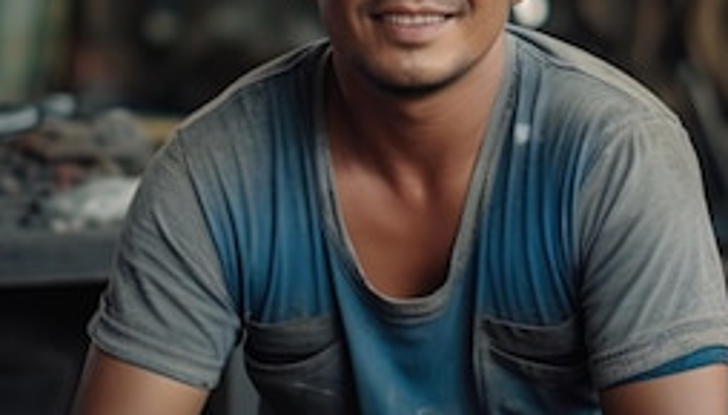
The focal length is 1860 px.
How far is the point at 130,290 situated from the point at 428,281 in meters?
0.37

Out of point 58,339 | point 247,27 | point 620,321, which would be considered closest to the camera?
point 620,321

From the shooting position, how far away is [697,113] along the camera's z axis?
6760 millimetres

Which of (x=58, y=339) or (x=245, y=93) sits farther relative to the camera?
(x=58, y=339)

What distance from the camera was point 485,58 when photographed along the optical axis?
233 cm

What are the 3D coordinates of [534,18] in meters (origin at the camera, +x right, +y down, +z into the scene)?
(0.79, -0.87, 8.52)

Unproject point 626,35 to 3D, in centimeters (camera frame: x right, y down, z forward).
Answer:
(119, -78, 837)

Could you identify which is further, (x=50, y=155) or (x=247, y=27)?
(x=247, y=27)

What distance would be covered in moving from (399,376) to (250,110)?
1.31 feet

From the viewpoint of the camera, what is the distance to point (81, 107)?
4.92m

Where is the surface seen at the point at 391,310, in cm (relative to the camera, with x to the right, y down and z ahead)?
(3, 13, 233)

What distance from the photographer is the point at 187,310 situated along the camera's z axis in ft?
7.72

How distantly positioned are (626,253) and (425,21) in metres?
0.37

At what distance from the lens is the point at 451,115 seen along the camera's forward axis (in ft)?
7.67

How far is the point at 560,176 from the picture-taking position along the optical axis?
230 cm

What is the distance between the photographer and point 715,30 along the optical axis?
25.6ft

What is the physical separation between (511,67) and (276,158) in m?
0.33

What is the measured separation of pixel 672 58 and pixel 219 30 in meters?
4.39

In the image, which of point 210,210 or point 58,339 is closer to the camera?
point 210,210

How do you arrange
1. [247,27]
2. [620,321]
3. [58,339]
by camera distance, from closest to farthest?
[620,321]
[58,339]
[247,27]

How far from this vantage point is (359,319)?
7.71 ft

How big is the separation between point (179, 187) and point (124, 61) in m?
9.14

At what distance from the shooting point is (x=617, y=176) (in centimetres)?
226
